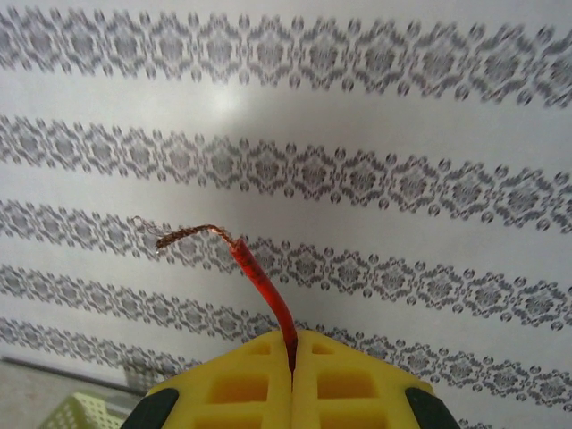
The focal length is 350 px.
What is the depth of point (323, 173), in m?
0.43
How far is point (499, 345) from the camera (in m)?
0.47
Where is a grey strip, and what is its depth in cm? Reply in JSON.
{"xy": [527, 197], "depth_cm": 38.9}
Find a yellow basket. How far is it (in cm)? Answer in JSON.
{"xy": [82, 410], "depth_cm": 58.6}
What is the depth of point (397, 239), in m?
0.45
